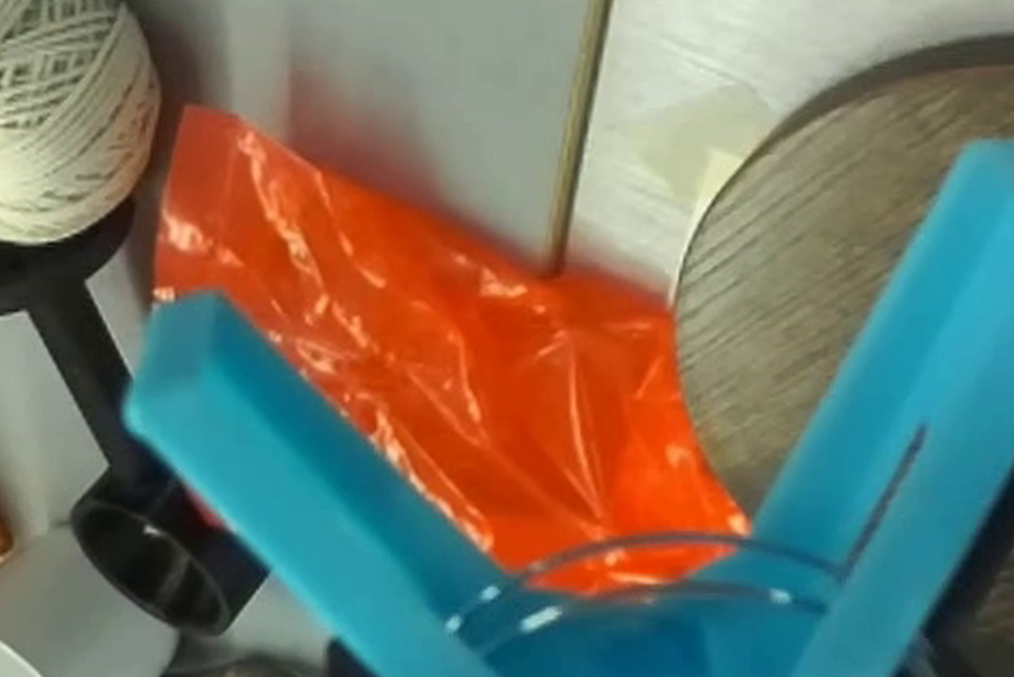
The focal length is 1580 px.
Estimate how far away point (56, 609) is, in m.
0.617
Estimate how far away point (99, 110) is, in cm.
40.4
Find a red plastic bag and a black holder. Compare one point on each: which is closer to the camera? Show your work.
Red plastic bag: pixel (495, 370), depth: about 42.3 cm
Black holder: pixel (179, 568), depth: about 56.6 cm
Depths: 42.3 < 56.6
Closer to the camera: red plastic bag
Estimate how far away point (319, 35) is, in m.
0.396
